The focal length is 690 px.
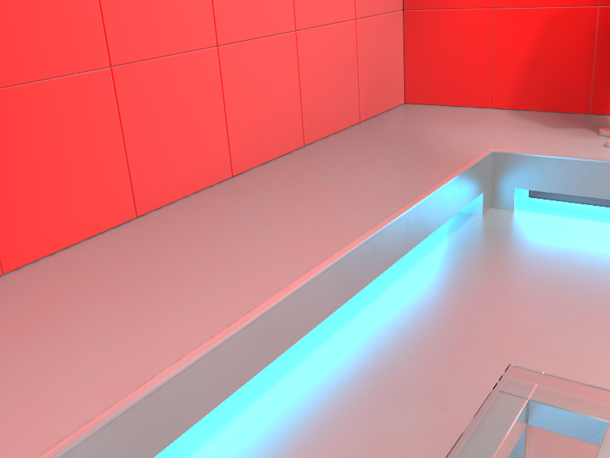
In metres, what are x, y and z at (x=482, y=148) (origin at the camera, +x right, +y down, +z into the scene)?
(0.74, -0.34, 2.86)

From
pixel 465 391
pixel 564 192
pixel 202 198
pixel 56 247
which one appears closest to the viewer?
pixel 465 391

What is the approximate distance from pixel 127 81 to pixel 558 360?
1.54 m

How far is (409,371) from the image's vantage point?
5.88 feet

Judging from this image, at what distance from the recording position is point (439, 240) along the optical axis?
2599 millimetres

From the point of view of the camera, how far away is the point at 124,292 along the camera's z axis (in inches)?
70.6

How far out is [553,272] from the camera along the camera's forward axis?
89.5 inches

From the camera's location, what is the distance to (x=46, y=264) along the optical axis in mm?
2009

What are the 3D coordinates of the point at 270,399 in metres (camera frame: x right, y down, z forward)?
(-0.09, 0.43, 1.72)

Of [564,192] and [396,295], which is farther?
[564,192]

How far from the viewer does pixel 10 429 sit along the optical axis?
4.18 feet

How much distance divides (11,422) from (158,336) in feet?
1.19

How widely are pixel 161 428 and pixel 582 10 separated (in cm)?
276

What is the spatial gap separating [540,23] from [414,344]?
2070 mm

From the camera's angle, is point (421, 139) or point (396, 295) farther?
point (421, 139)

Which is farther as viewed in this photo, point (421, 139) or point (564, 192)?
point (421, 139)

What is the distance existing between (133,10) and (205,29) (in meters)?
0.33

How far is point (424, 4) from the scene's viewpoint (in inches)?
141

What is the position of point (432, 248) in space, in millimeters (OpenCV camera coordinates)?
(475, 73, 2537)

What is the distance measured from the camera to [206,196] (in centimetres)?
251

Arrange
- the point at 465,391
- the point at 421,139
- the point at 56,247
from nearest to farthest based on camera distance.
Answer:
the point at 465,391
the point at 56,247
the point at 421,139

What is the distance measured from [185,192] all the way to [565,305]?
1354 mm

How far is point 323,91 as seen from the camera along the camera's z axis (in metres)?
3.15
